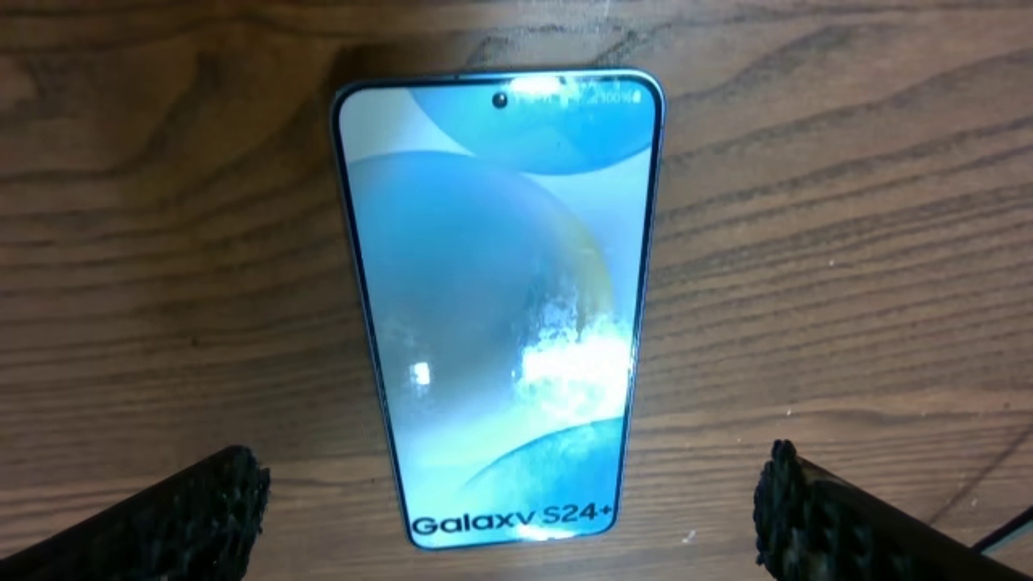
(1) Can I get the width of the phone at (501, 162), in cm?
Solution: roughly 7.5 cm
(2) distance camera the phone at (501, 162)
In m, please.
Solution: It's roughly 0.121 m from the lens.
